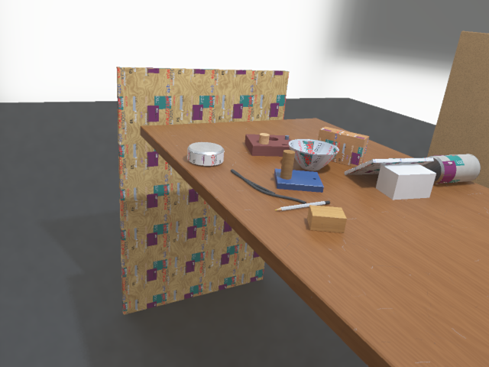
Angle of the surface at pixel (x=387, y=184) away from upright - 0 degrees
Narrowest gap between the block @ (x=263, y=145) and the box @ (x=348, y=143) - 52 millimeters
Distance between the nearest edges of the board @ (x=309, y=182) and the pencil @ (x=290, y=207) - 53 millimeters
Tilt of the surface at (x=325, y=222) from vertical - 0 degrees
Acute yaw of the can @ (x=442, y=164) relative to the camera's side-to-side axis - 21 degrees
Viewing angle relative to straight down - 68 degrees
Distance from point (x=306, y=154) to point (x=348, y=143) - 150 millimeters
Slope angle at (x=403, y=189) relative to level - 90 degrees
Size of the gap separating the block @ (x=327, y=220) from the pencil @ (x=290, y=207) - 39 millimeters
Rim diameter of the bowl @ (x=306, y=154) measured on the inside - 116 millimeters
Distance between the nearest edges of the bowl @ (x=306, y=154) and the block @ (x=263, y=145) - 25 millimeters
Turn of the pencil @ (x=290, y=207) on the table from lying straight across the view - 27 degrees
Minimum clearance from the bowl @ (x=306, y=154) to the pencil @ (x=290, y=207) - 153 millimeters
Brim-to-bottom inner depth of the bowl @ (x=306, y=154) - 47 millimeters
